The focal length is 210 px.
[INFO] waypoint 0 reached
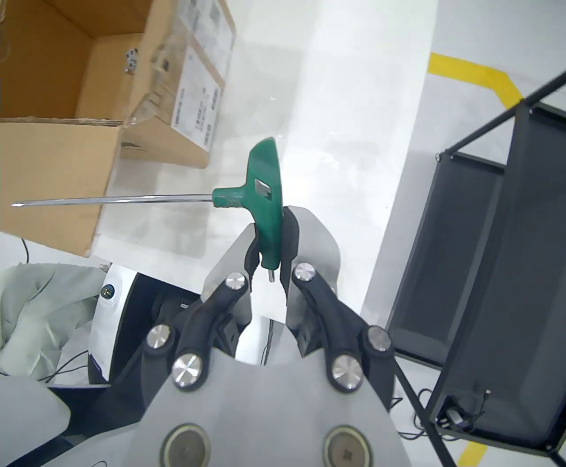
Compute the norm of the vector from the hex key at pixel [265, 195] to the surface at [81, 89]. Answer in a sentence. The real-world distance between the hex key at pixel [265, 195] and the surface at [81, 89] is approximately 0.511 m.
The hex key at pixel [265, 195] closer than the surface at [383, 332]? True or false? False.
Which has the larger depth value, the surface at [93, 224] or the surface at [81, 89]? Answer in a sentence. Of the pair the surface at [93, 224] and the surface at [81, 89], the one farther out is the surface at [81, 89].
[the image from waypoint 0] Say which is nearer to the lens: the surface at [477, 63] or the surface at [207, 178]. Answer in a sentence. Looking at the surface at [477, 63] and the surface at [207, 178], what sits nearer the lens is the surface at [207, 178].
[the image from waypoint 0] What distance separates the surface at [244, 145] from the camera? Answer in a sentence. Along the camera's viewing axis, the surface at [244, 145] is 0.331 m out.
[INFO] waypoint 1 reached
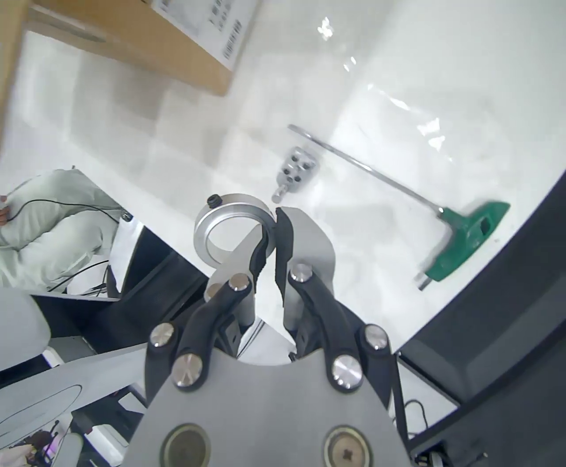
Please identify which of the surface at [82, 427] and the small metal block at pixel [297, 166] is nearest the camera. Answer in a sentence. Of the two, the surface at [82, 427] and the small metal block at pixel [297, 166], the one nearest the camera is the small metal block at pixel [297, 166].
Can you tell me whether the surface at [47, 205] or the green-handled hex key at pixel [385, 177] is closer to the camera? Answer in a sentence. The surface at [47, 205] and the green-handled hex key at pixel [385, 177] differ in depth, and the closer of them is the green-handled hex key at pixel [385, 177].
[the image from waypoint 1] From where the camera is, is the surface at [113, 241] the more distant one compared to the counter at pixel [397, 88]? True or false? True.
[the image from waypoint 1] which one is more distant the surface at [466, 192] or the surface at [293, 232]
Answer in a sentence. Comparing the surface at [466, 192] with the surface at [293, 232], the object at greater depth is the surface at [466, 192].
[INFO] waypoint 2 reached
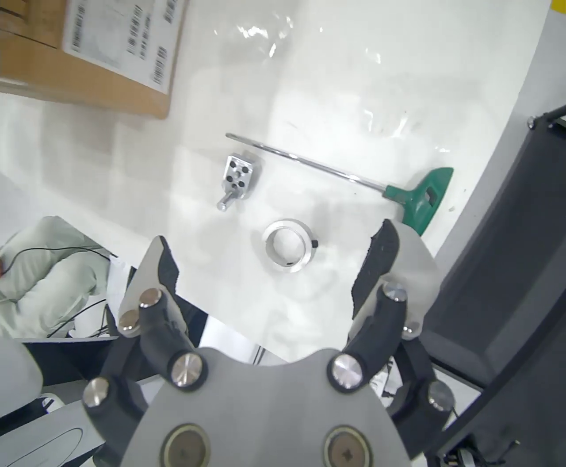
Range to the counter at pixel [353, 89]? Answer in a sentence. The counter at pixel [353, 89] lies at roughly 0.160 m from the camera.
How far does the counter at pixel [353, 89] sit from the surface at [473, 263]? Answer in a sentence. A straight line from the surface at [473, 263] to the counter at pixel [353, 89] would be 0.715 m long.
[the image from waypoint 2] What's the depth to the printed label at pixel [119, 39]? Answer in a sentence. The photo places the printed label at pixel [119, 39] at a depth of 0.159 m.
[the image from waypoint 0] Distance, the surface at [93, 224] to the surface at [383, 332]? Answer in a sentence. The 3D distance between the surface at [93, 224] and the surface at [383, 332] comes to 0.231 m.
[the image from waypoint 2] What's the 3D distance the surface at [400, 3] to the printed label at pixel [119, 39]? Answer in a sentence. Taking depth into account, the surface at [400, 3] and the printed label at pixel [119, 39] are 0.220 m apart.
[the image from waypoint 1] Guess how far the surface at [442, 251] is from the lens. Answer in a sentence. The surface at [442, 251] appears at a camera distance of 0.167 m.
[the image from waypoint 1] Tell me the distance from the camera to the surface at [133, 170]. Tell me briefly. The scene depth at the surface at [133, 170] is 0.294 m.
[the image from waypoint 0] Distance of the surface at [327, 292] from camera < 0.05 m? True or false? False.
